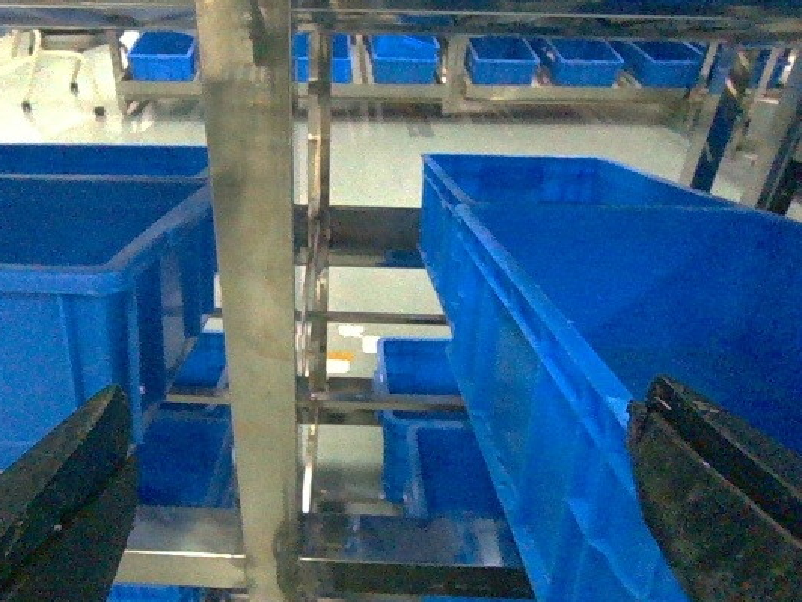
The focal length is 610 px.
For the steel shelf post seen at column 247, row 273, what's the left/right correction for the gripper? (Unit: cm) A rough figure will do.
Roughly 5 centimetres to the left for the steel shelf post seen at column 247, row 273.
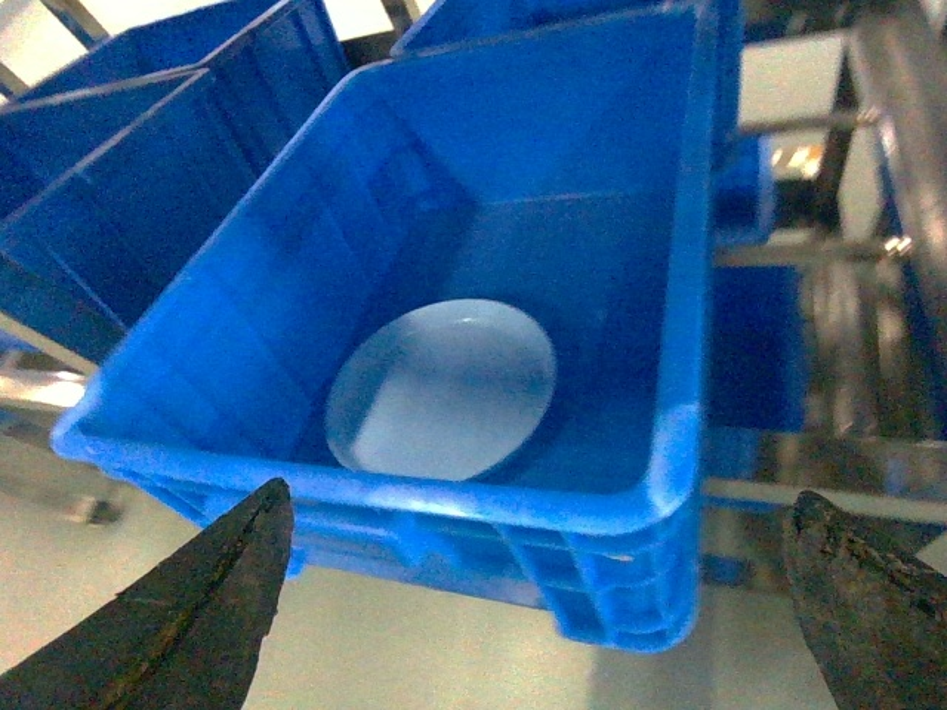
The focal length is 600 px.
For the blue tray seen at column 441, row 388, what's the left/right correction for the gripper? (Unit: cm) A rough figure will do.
Roughly 5 centimetres to the left for the blue tray seen at column 441, row 388.
